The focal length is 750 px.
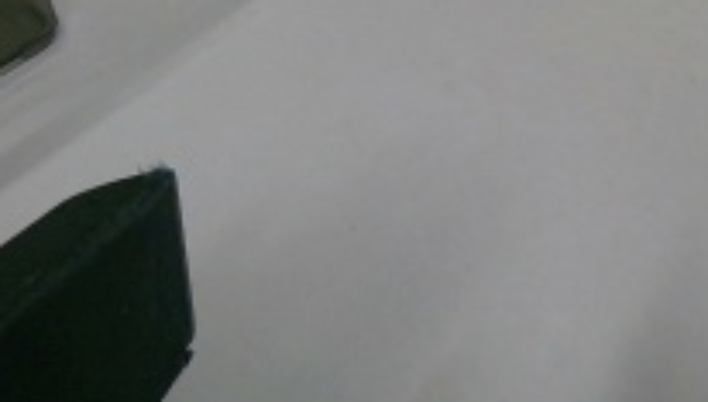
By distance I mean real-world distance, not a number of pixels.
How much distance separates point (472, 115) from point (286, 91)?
48 millimetres

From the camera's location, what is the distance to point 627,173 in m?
0.17

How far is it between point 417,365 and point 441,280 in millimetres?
20

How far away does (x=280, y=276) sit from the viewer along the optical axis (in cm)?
16.1

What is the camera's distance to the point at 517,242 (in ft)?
0.53

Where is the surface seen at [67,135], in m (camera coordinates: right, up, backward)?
(-0.066, 0.016, -0.189)

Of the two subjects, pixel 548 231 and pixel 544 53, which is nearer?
pixel 548 231

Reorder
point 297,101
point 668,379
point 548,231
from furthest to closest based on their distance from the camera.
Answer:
point 297,101 → point 548,231 → point 668,379

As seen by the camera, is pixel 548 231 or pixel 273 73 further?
pixel 273 73

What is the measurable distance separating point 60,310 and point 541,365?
0.328ft

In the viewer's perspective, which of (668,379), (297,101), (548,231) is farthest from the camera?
(297,101)

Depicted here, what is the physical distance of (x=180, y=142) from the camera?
18.6 centimetres

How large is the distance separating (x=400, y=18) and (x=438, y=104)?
0.04 metres

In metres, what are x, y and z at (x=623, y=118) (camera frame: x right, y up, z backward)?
(0.070, 0.021, -0.184)

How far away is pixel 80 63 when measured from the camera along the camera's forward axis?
0.668 ft

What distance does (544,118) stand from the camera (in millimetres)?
185

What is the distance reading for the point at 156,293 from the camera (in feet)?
0.27

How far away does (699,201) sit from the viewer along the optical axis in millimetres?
167

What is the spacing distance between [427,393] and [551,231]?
4.7cm

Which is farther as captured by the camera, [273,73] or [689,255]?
[273,73]

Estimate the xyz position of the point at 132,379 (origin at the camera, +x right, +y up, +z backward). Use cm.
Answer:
(-2.1, -1.8, -8.0)

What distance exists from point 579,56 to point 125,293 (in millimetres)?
156

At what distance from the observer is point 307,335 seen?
0.15 m
